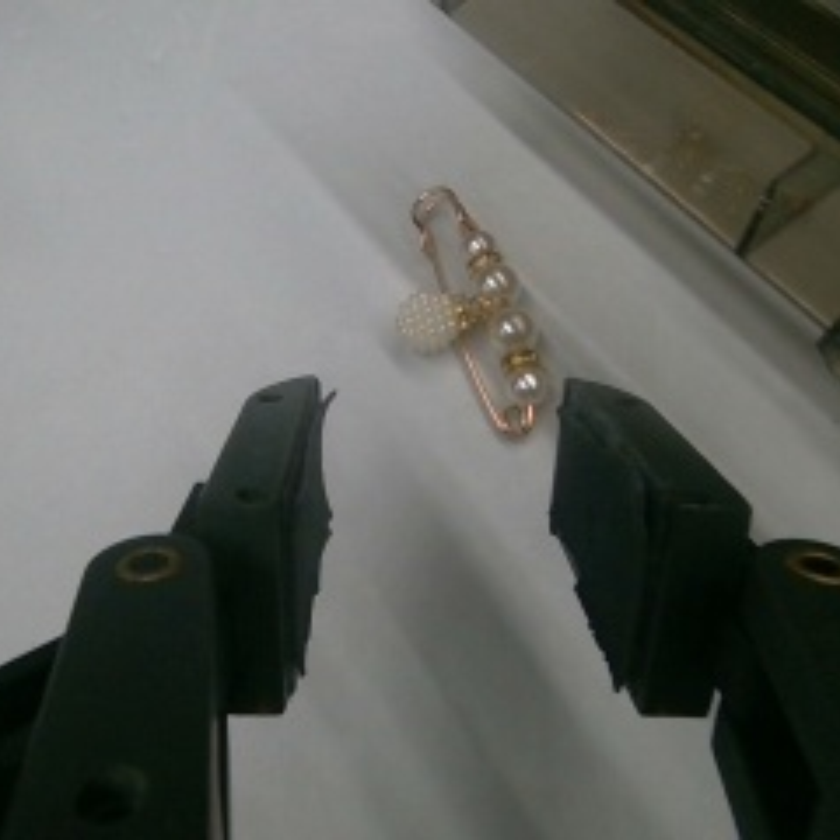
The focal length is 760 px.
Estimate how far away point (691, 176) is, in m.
0.111
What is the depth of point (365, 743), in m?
0.123
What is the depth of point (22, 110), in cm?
19.0
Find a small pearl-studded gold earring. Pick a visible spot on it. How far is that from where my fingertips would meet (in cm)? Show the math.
Where the fingertips would meet: at (440, 464), depth ≈ 11.2 cm
Small pearl-studded gold earring: at (439, 316), depth ≈ 14.5 cm
Forward = object depth - fingertip depth = 14.5 - 11.2 = 3.3 cm
Right of the fingertips ≈ 0.2 cm
Down from the fingertips ≈ -2.6 cm
Straight-line distance = sqrt(forward^2 + right^2 + down^2) = sqrt(3.3^2 + 0.2^2 + (-2.6)^2) = 4.2 cm
